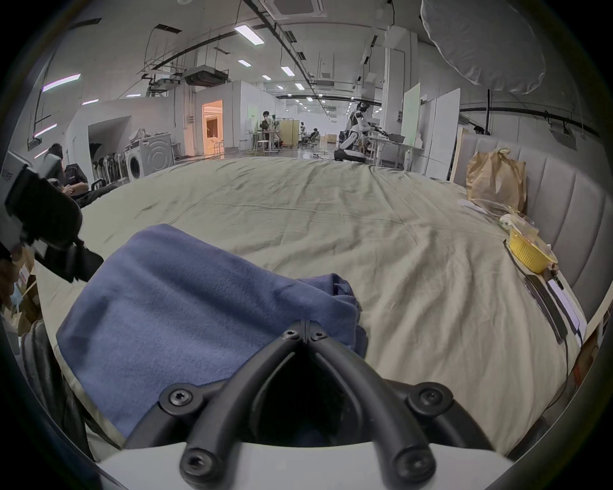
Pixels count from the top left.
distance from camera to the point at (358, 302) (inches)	6.1
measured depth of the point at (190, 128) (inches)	204.1
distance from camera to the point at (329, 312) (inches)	4.8
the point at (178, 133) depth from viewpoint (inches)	194.1
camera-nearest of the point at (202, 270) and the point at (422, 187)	point at (202, 270)
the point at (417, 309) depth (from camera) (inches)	5.7
